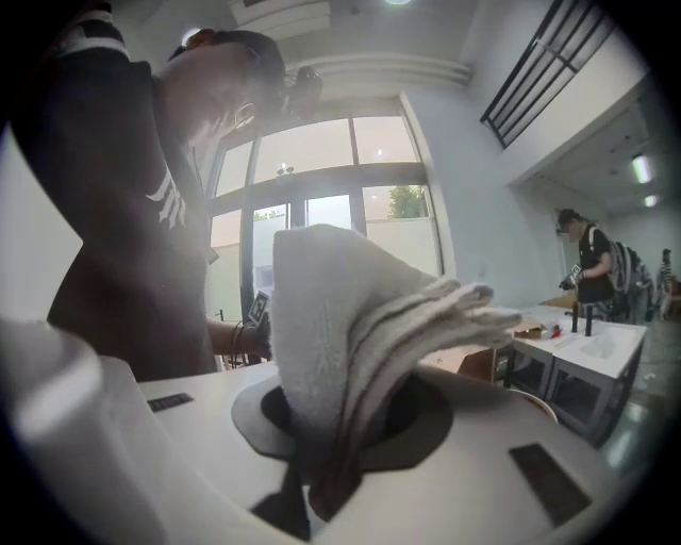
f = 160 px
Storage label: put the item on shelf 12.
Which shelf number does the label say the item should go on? The label says it should go on shelf 12.
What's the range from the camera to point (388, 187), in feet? 6.5 feet, roughly.
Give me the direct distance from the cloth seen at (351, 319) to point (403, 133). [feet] ~10.5 feet
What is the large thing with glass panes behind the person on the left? A large window
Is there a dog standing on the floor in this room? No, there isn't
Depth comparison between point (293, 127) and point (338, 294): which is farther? Point (293, 127) sits farther back.
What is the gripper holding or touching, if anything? A folded, light-coloured cloth
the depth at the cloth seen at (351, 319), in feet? That's 0.2 feet.
